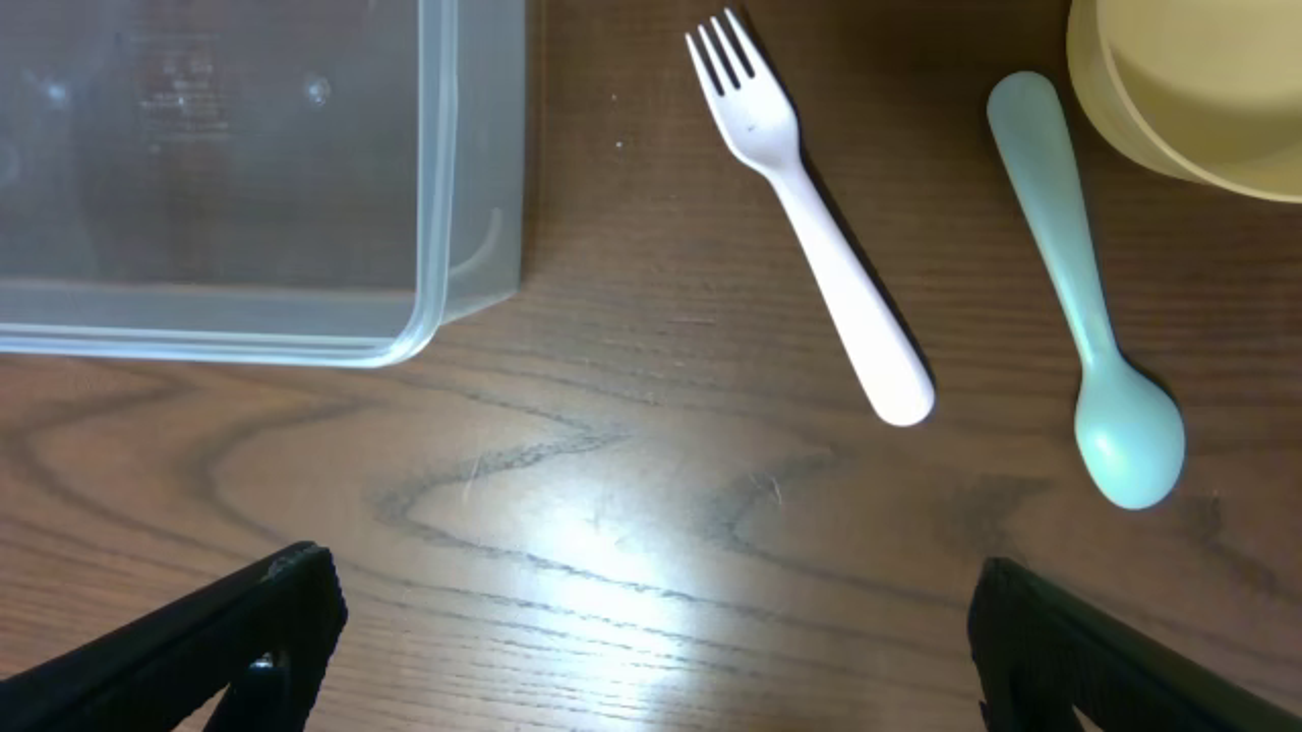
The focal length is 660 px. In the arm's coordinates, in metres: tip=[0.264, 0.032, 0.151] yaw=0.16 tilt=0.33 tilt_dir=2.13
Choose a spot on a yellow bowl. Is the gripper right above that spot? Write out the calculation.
Yellow bowl: pixel (1187, 64)
Where the gripper would land: (703, 399)
Error right in the picture ≈ 0.157 m
Error up in the picture ≈ 0.118 m
Picture right, in the arm's axes = (cos(yaw), sin(yaw)) = (cos(0.16), sin(0.16)) = (0.987, 0.159)
Picture up, in the arm's axes = (-sin(yaw), cos(yaw)) = (-0.159, 0.987)
Move = error right × picture right + error up × picture up = 0.157 × (0.987, 0.159) + 0.118 × (-0.159, 0.987) = (0.136, 0.141) m
Target = tip + move = (0.264, 0.032) + (0.136, 0.141) = (0.400, 0.173) m
Distance to move = √(0.136² + 0.141²) = 0.196 m
Lined up (within 0.02 m)? 0.196 ≥ 0.02, so no
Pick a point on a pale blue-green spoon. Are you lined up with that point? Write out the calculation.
Pale blue-green spoon: pixel (1128, 415)
Where the gripper would land: (703, 399)
Error right in the picture ≈ 0.148 m
Error up in the picture ≈ 0.000 m
Picture right, in the arm's axes = (cos(yaw), sin(yaw)) = (cos(0.16), sin(0.16)) = (0.987, 0.159)
Picture up, in the arm's axes = (-sin(yaw), cos(yaw)) = (-0.159, 0.987)
Move = error right × picture right + error up × picture up = 0.148 × (0.987, 0.159) + 0.000 × (-0.159, 0.987) = (0.146, 0.024) m
Target = tip + move = (0.264, 0.032) + (0.146, 0.024) = (0.410, 0.056) m
Distance to move = √(0.146² + 0.024²) = 0.148 m
Lined up (within 0.02 m)? 0.148 ≥ 0.02, so no
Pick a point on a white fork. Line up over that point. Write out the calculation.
White fork: pixel (753, 110)
Where the gripper would land: (703, 399)
Error right in the picture ≈ 0.016 m
Error up in the picture ≈ 0.107 m
Picture right, in the arm's axes = (cos(yaw), sin(yaw)) = (cos(0.16), sin(0.16)) = (0.987, 0.159)
Picture up, in the arm's axes = (-sin(yaw), cos(yaw)) = (-0.159, 0.987)
Move = error right × picture right + error up × picture up = 0.016 × (0.987, 0.159) + 0.107 × (-0.159, 0.987) = (-0.001, 0.108) m
Target = tip + move = (0.264, 0.032) + (-0.001, 0.108) = (0.263, 0.140) m
Distance to move = √((-0.001)² + 0.108²) = 0.108 m
Lined up before moving (within 0.02 m)? 0.108 ≥ 0.02, so no
